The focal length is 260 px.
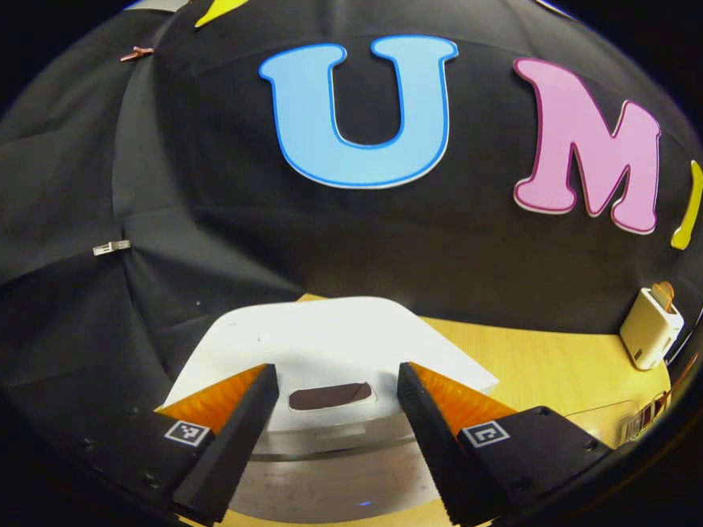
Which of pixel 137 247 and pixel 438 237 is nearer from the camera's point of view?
pixel 438 237

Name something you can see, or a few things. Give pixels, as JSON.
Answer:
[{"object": "rice cooker", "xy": [324, 351]}]

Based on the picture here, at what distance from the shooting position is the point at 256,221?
1.696ft

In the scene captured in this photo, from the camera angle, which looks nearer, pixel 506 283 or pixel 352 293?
pixel 506 283

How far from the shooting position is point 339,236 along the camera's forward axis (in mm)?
483

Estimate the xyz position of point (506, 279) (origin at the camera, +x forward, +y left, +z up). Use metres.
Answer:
(0.417, -0.293, -0.034)

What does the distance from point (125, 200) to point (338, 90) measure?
1.935 feet

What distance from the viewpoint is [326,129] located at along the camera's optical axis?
14.23 inches

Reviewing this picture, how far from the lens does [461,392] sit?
0.105 metres

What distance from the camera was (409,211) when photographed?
1.322 feet

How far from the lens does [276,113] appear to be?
364mm

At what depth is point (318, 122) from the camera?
1.174ft

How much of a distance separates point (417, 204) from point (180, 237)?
22.80 inches

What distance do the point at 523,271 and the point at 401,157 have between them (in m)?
0.314

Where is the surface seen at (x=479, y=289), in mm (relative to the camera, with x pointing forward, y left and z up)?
(452, -251, -58)

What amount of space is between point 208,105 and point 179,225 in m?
0.355

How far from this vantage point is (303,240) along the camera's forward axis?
52.2cm

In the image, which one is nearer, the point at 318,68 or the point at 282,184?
the point at 318,68
